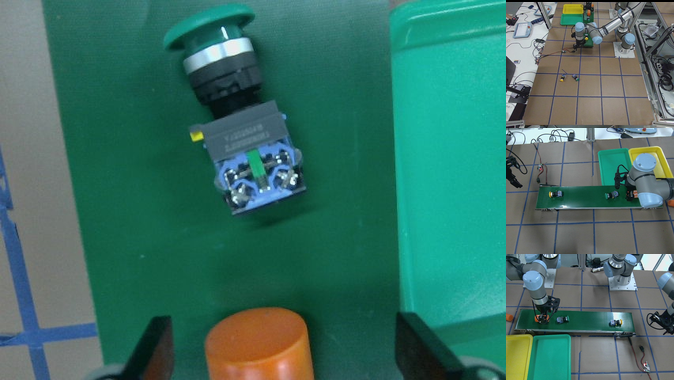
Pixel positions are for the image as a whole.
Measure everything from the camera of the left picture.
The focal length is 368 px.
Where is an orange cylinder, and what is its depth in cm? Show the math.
Position in the image: (257, 335)
Endpoints: (204, 343), (309, 343)
Apparent size = 309 − 204 = 105 px
Physical size ≈ 4.5 cm
Distance = focal length × physical size ÷ apparent size = 368 × 4.5 ÷ 105 = 15.8 cm
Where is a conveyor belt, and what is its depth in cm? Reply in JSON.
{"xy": [135, 237], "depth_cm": 16.9}
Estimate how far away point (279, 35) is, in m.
0.16
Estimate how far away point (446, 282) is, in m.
0.26
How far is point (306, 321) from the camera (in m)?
0.18
